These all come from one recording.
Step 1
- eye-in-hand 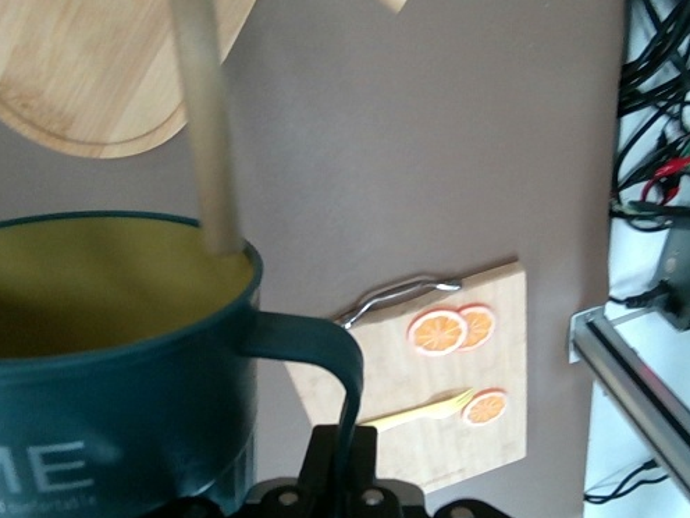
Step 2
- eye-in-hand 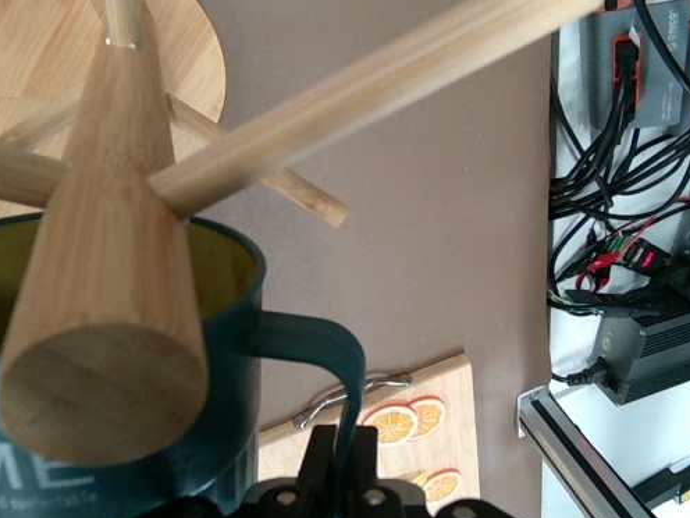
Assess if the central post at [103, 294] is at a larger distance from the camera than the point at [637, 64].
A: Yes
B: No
B
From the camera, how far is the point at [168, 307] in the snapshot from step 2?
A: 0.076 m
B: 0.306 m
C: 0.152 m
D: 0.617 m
A
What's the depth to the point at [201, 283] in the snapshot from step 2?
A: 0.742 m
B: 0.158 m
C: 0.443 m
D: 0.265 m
B
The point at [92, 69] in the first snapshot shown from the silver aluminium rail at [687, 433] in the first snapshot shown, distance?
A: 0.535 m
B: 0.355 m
A
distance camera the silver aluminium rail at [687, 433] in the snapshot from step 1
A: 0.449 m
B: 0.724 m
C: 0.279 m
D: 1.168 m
A
